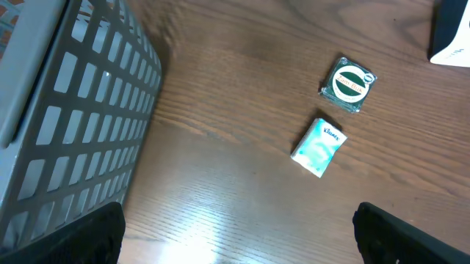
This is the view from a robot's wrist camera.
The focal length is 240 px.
> How wide must the gripper open to fit around the dark green round-labelled Zam-Buk tin?
64 mm
> Any idea how wide the mint wipes pack is?
50 mm
> Report the depth value at the grey lattice-walled plastic basket.
169 mm
> Need the mint wipes pack's length.
73 mm
